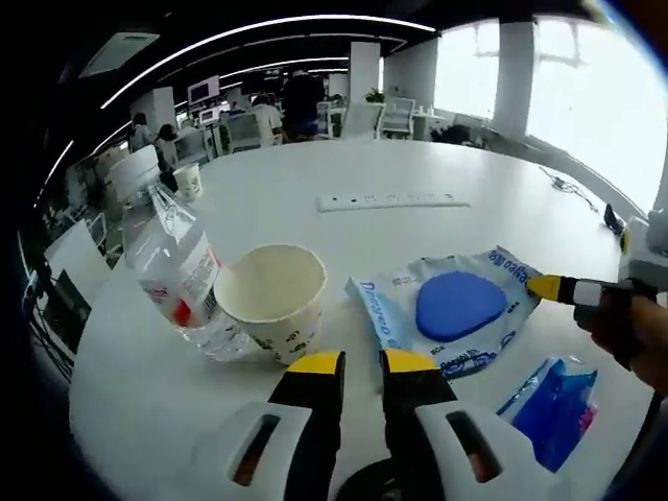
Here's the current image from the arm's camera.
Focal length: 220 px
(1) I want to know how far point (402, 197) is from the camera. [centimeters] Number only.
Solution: 39.6
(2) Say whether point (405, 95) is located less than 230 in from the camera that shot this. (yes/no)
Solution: yes
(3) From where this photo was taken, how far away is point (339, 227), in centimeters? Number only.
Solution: 31.9
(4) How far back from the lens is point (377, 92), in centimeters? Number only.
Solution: 274.7
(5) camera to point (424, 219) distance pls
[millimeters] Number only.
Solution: 340
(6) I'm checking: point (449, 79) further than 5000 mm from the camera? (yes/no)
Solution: no
